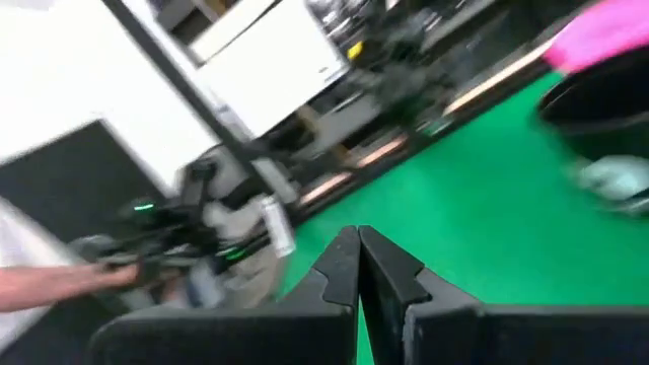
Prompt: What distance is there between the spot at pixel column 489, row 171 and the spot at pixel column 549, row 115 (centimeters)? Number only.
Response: 16.9

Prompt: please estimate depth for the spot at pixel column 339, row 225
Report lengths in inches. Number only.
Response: 26.6

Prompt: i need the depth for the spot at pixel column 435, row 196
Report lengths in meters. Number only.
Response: 0.544

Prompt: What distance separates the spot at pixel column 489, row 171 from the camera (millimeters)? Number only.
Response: 508

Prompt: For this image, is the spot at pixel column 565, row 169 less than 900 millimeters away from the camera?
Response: Yep.

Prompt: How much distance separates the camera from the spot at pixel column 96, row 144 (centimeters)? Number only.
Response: 218.4

